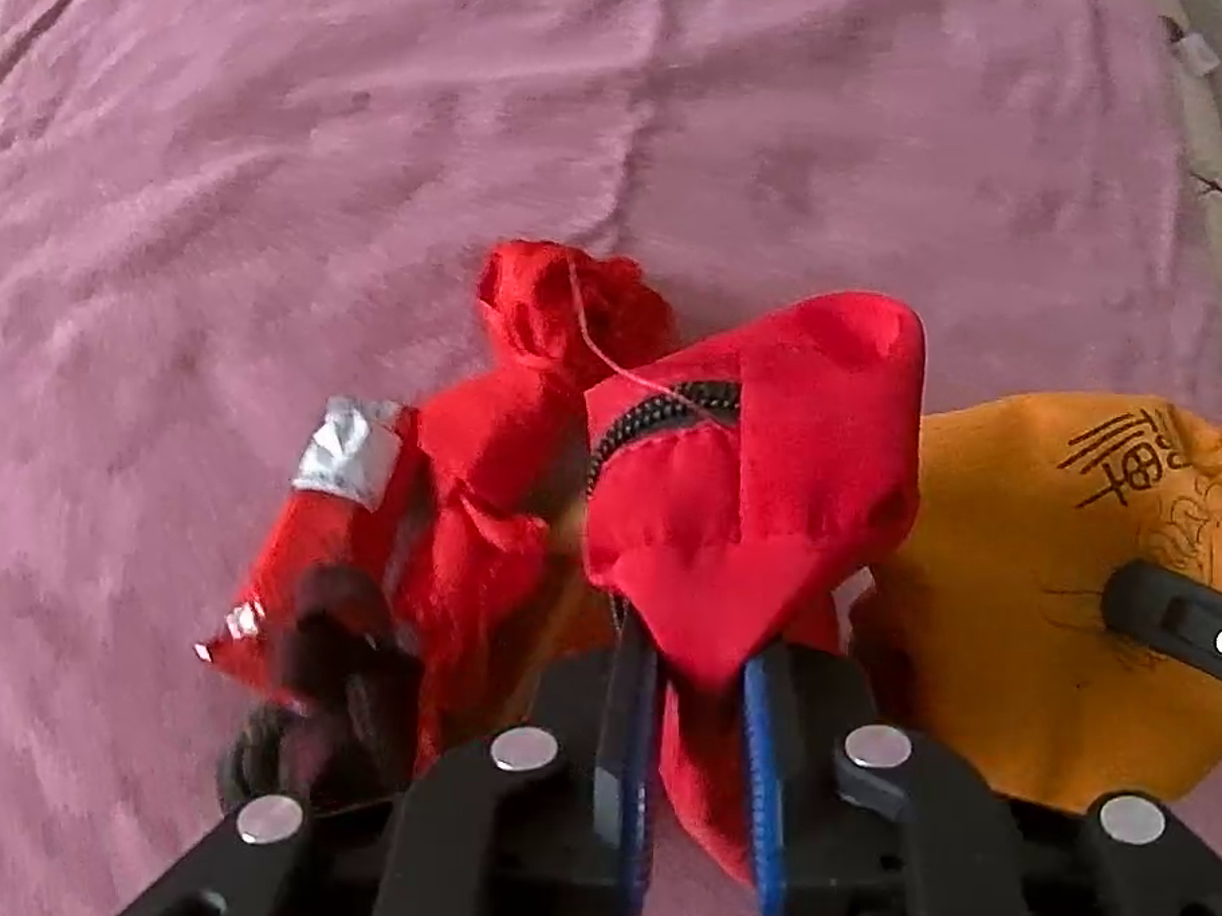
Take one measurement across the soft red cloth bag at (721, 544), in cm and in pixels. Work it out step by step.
Real size ≈ 3.7 cm
Edges: (594, 486), (829, 594)
Size in the image = √((829 - 594)² + (594 - 486)²) = 259 px
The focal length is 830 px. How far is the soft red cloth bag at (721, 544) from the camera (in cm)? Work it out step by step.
Distance from the camera = focal length · real size / size in the image = 830 · 3.7 / 259 = 11.9 cm
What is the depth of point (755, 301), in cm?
31.1
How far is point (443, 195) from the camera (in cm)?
28.4
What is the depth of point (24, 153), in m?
0.234
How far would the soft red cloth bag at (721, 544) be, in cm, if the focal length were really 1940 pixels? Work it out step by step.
Distance from the camera = focal length · real size / size in the image = 1940 · 3.7 / 259 = 27.7 cm
